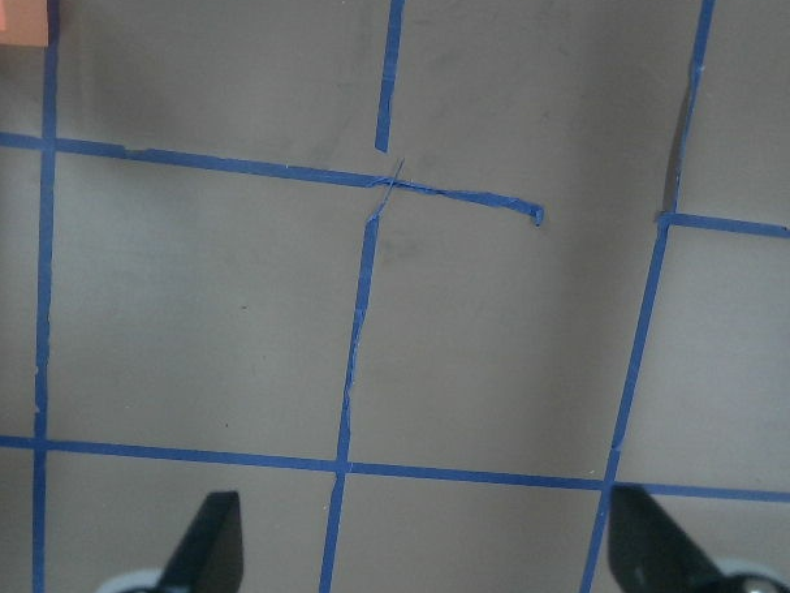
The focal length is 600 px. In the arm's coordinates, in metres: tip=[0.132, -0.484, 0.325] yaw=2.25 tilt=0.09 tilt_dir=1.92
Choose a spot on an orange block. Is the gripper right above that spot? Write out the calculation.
Orange block: pixel (1, 3)
Spot straight below the gripper: (359, 303)
Error right in the image ≈ -0.221 m
Error up in the image ≈ 0.207 m
Image right, in the arm's axes = (cos(yaw), sin(yaw)) = (cos(2.25), sin(2.25)) = (-0.628, 0.778)
Image up, in the arm's axes = (-sin(yaw), cos(yaw)) = (-0.778, -0.628)
Move = error right × image right + error up × image up = -0.221 × (-0.628, 0.778) + 0.207 × (-0.778, -0.628) = (-0.022, -0.302) m
Target = tip + move = (0.132, -0.484) + (-0.022, -0.302) = (0.110, -0.786) m
Length of the move = √((-0.022)² + (-0.302)²) = 0.303 m
Lined up (within 0.02 m)? 0.303 ≥ 0.02, so no
